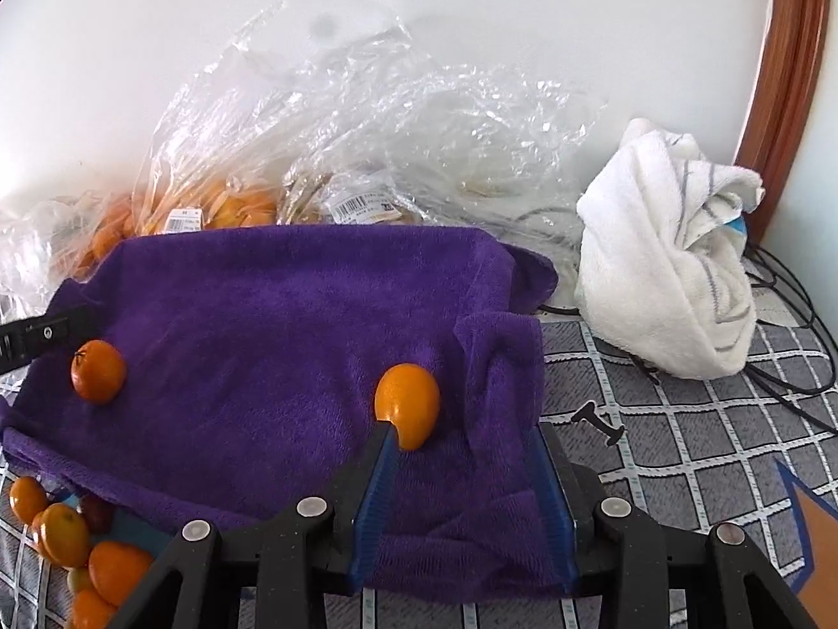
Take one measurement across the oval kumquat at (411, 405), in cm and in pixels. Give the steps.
Real size: about 3.6 cm
Opposite edges: (383, 373), (433, 430)
Size in the image = sqrt((433 - 383)^2 + (430 - 373)^2) = 76 px
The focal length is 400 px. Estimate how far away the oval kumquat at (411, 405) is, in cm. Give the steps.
Depth = focal length * real size / size in the image = 400 * 3.6 / 76 = 18.9 cm
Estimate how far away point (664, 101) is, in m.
0.346
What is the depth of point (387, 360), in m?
0.222
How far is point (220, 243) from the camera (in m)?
0.256
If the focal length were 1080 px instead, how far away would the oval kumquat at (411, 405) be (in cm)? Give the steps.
Depth = focal length * real size / size in the image = 1080 * 3.6 / 76 = 51.2 cm
